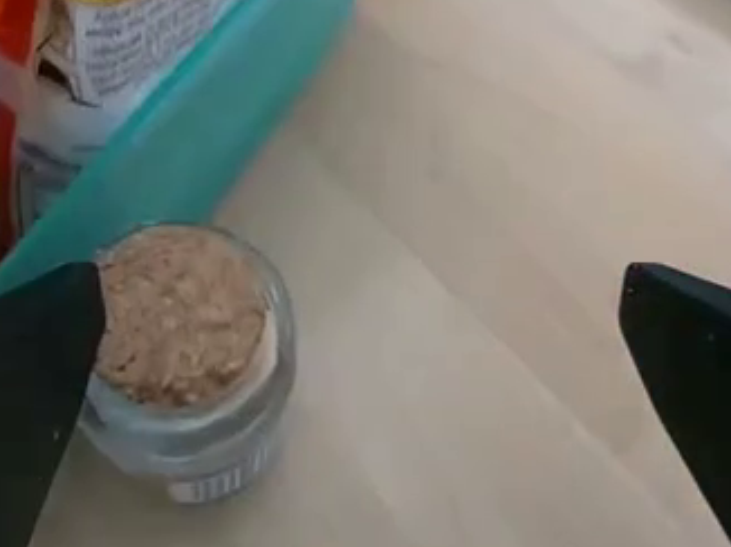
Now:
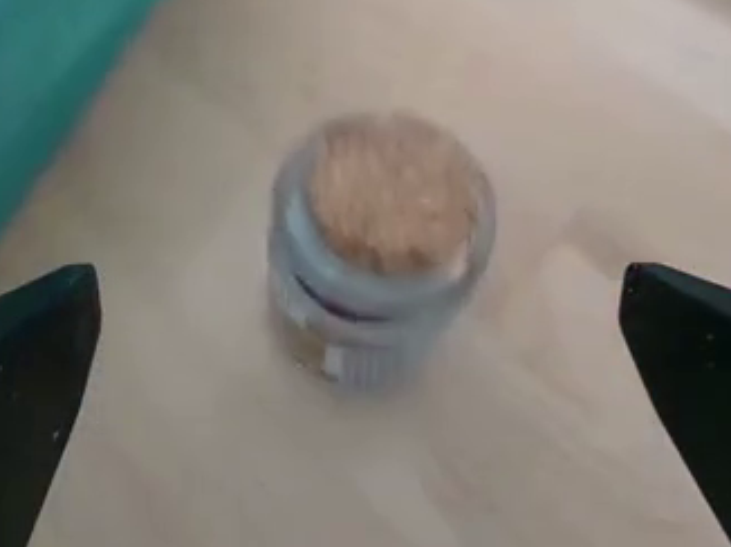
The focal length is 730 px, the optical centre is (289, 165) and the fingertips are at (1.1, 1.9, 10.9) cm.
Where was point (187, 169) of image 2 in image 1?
[320, 252]
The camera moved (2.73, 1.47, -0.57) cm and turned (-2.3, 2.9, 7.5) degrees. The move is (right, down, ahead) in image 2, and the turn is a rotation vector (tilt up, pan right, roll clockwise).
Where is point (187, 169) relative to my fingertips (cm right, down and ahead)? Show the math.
In image 1: (320, 252)
Lens distortion: small
With the camera's turn undone = (320, 252) rotated by (2.3, -2.9, -7.5) degrees = (292, 220)
Shift in x = 292 - 187 = 105 px
Pixels from centre = 292 - 289 = 3 px
Depth = (focal length * move right - pixels from centre * move ahead) / shift = (730 * 2.73 - 3 * (-0.57)) / 105 = (1992.9 - (-1.71)) / 105 = 1994.61 / 105 = 19.0 cm
Right of the camera = (x - centre x) * depth / focal length = (187 - 289) * 19.0 / 730 = -2.7 cm
Down from the camera = (y - centre y) * depth / focal length = (169 - 165) * 19.0 / 730 = 0.1 cm
Offset = (right, down, depth) - fingertips = (-2.7, 0.1, 19.0) - (1.1, 1.9, 10.9) = (-3.8, -1.8, 8.1) cm
Would closing now pinch that exact spot? no
